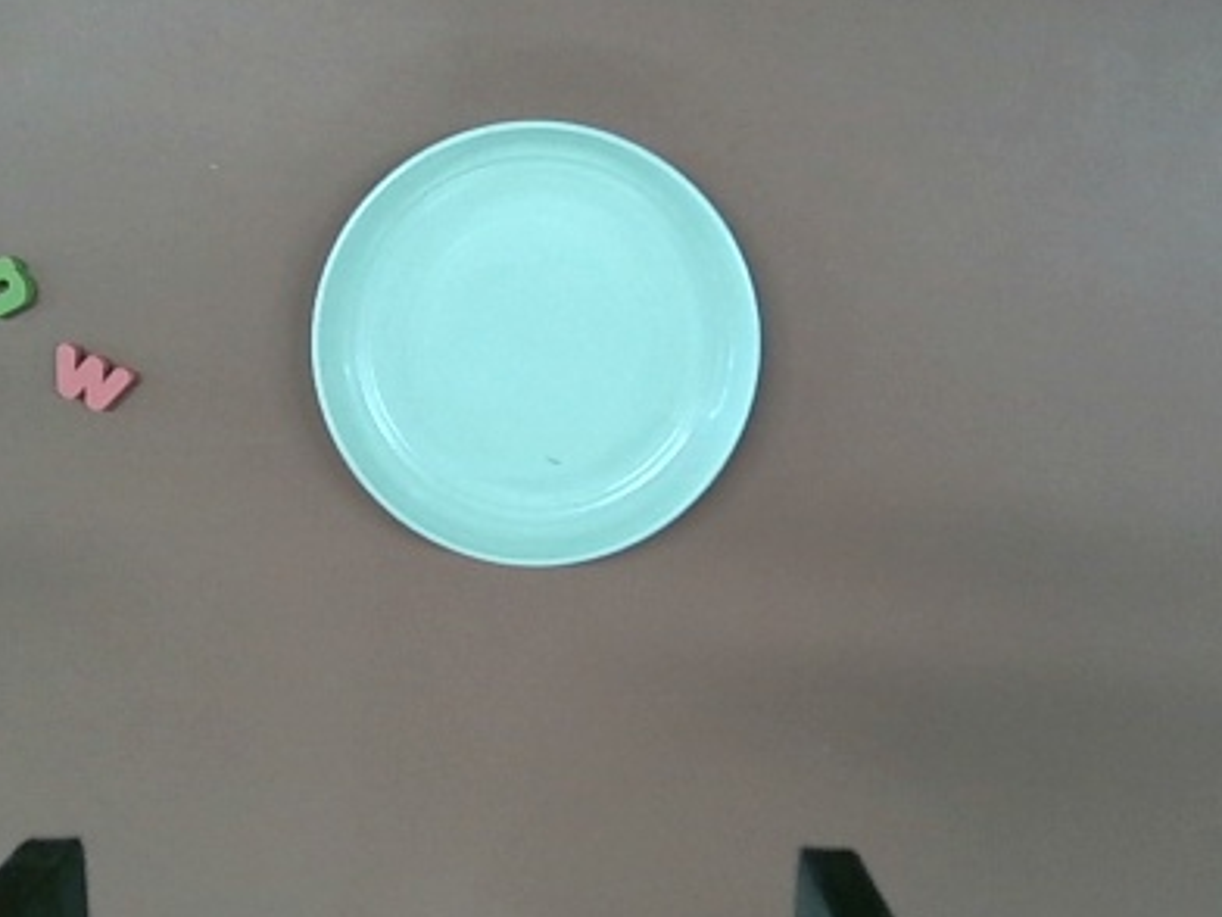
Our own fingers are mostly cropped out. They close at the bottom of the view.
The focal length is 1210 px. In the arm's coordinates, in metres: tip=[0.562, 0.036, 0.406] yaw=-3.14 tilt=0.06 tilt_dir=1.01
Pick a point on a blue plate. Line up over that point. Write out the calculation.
Blue plate: pixel (534, 344)
Where the gripper would land: (527, 419)
Error right in the image ≈ 0.004 m
Error up in the image ≈ 0.035 m
Image right, in the arm's axes = (cos(yaw), sin(yaw)) = (cos(-3.14), sin(-3.14)) = (-1.000, -0.002)
Image up, in the arm's axes = (-sin(yaw), cos(yaw)) = (0.002, -1.000)
Move = error right × image right + error up × image up = 0.004 × (-1.000, -0.002) + 0.035 × (0.002, -1.000) = (-0.004, -0.035) m
Target = tip + move = (0.562, 0.036) + (-0.004, -0.035) = (0.558, 0.001) m
Distance to move = √((-0.004)² + (-0.035)²) = 0.035 m
Lined up already (within 0.02 m)? 0.035 ≥ 0.02, so no
